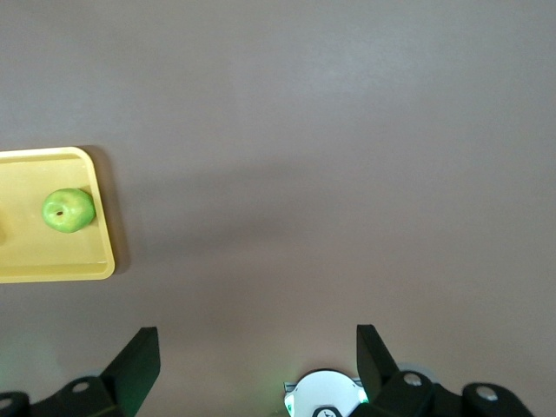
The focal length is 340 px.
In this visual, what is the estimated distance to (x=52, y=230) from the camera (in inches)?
26.69

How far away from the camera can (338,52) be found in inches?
21.54

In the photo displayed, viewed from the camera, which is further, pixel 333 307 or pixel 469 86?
pixel 333 307

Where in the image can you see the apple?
(69, 210)

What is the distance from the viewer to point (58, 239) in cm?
68.3

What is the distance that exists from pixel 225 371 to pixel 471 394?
29.30 inches

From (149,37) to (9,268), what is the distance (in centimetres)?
56.3

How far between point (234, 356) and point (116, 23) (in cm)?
68.3

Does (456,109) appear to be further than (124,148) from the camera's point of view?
No

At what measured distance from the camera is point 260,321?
704mm

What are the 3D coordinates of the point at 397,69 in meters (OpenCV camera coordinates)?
(0.192, -0.230, 0.548)

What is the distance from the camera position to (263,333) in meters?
0.713

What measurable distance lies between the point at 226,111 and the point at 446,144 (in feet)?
1.262

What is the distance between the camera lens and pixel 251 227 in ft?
2.119

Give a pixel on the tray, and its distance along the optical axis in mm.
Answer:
(52,260), 698 mm

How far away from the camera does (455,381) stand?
714 millimetres

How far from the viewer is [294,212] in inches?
24.85

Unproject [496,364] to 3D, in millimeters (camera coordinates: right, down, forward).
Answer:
(451, 322, 694)
